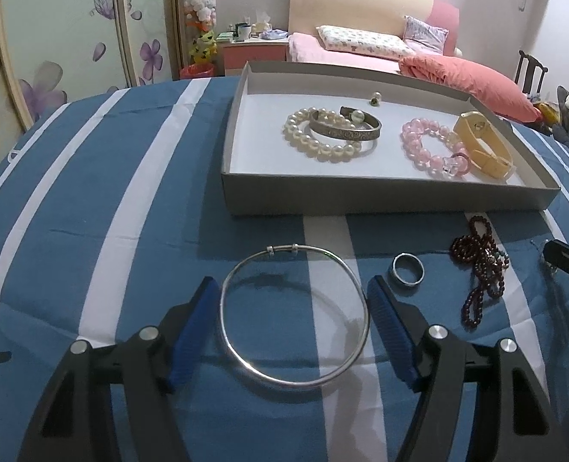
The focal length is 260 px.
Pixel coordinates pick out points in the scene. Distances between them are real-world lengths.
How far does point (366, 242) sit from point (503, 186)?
0.406 feet

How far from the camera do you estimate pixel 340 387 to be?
0.105 meters

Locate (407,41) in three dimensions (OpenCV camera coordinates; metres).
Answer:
(0.954, -1.469, 1.479)

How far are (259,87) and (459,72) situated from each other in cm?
114.4

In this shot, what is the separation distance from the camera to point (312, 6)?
1.413m

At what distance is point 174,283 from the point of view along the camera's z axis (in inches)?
5.23

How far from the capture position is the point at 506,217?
0.174 m

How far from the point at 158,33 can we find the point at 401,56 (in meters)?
1.669

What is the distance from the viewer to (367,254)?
5.90 inches

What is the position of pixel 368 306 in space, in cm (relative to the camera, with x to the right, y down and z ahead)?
(4.1, 3.7, 12.1)

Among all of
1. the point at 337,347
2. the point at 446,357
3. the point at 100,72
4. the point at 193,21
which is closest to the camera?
the point at 446,357

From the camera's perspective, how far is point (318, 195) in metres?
0.149

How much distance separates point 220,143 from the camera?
8.25 inches

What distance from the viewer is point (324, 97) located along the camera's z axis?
27.1 centimetres

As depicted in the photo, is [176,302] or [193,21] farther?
[193,21]

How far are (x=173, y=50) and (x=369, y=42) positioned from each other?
147.6 centimetres

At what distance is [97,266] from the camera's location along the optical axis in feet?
0.439

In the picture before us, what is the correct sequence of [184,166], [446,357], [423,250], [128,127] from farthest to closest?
[128,127], [184,166], [423,250], [446,357]

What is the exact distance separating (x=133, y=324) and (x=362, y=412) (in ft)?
0.398

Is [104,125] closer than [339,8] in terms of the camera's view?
Yes

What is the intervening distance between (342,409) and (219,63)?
6.842 ft

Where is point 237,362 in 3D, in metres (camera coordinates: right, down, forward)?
(-0.022, 0.061, 0.111)

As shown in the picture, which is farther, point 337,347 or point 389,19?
point 389,19
